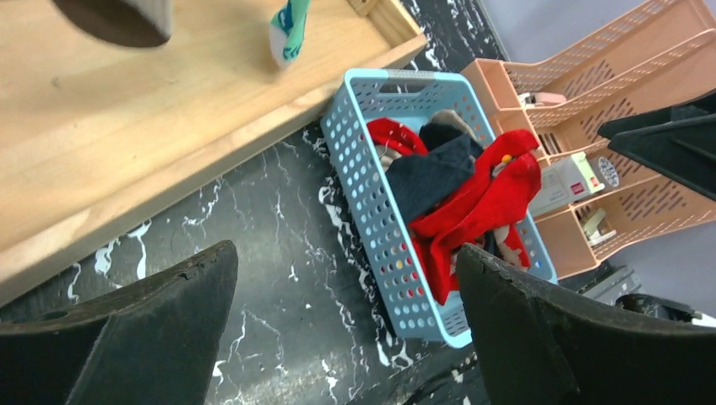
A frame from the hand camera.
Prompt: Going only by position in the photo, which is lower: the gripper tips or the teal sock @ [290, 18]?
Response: In the photo, the gripper tips appear lower than the teal sock @ [290, 18].

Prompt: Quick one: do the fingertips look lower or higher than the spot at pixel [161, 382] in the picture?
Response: In the picture, the fingertips appear higher than the spot at pixel [161, 382].

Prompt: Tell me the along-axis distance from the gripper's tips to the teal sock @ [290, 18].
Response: Looks like 326 millimeters.

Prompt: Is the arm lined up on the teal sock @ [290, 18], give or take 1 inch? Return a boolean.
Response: False

